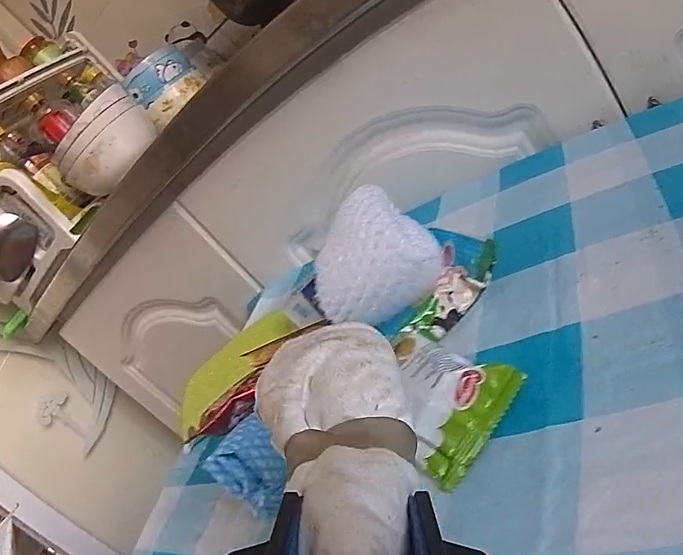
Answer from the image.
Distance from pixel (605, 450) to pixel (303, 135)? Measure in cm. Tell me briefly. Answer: Estimated: 36.8cm.
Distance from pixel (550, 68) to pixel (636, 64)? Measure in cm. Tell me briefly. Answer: Estimated: 7.0cm.
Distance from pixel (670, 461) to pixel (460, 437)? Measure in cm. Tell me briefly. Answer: Estimated: 8.7cm.
